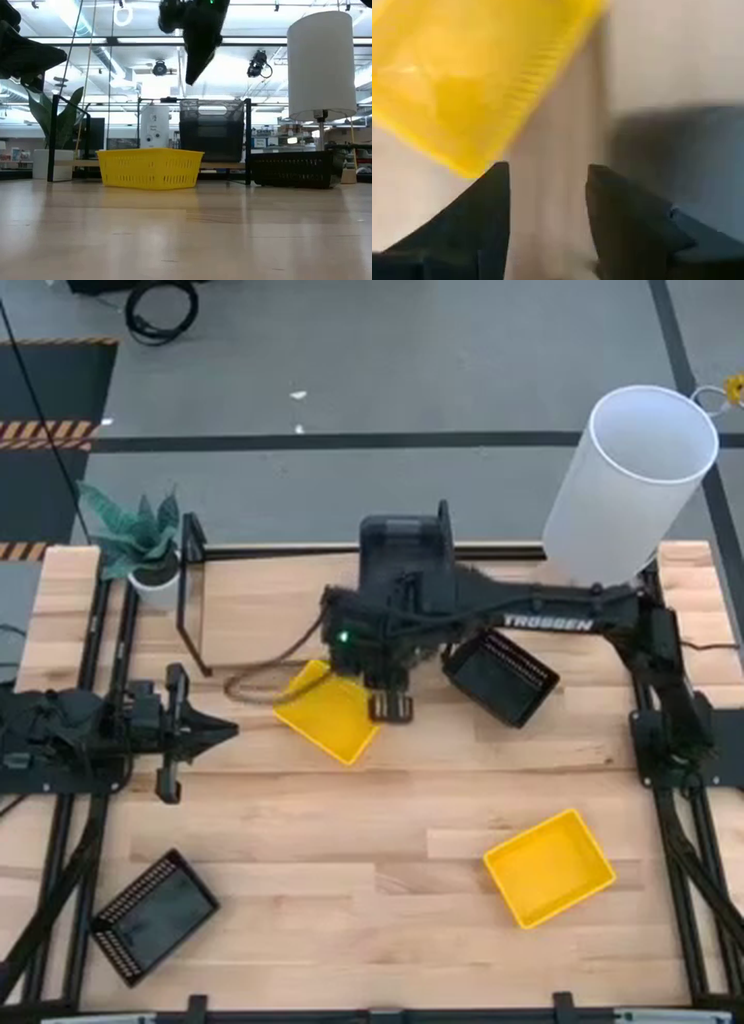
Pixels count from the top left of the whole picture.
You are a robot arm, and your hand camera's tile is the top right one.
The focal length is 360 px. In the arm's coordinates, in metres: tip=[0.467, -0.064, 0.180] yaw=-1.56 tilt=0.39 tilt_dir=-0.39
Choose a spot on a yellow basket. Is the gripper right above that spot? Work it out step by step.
Yellow basket: pixel (459, 55)
Where the gripper would land: (496, 136)
Gap right in the picture ≈ -0.029 m
Gap up in the picture ≈ 0.063 m
Picture right, in the arm's axes = (cos(yaw), sin(yaw)) = (cos(-1.56), sin(-1.56)) = (0.011, -1.000)
Picture up, in the arm's axes = (-sin(yaw), cos(yaw)) = (1.000, 0.011)
Move = gap right · picture right + gap up · picture up = -0.029 · (0.011, -1.000) + 0.063 · (1.000, 0.011) = (0.063, 0.030) m
Goal = tip + move = (0.467, -0.064) + (0.063, 0.030) = (0.530, -0.034) m
Length of the move = √(0.063² + 0.030²) = 0.070 m
Lined up (within 0.02 m)? 0.070 ≥ 0.02, so no
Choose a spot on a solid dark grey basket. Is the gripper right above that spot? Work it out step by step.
Solid dark grey basket: pixel (722, 156)
Where the gripper would land: (496, 136)
Gap right in the picture ≈ 0.195 m
Gap up in the picture ≈ -0.018 m
Picture right, in the arm's axes = (cos(yaw), sin(yaw)) = (cos(-1.56), sin(-1.56)) = (0.011, -1.000)
Picture up, in the arm's axes = (-sin(yaw), cos(yaw)) = (1.000, 0.011)
Move = gap right · picture right + gap up · picture up = 0.195 · (0.011, -1.000) + (-0.018) · (1.000, 0.011) = (-0.016, -0.195) m
Goal = tip + move = (0.467, -0.064) + (-0.016, -0.195) = (0.451, -0.259) m
Length of the move = √((-0.016)² + (-0.195)²) = 0.196 m
Lined up (within 0.02 m)? 0.196 ≥ 0.02, so no
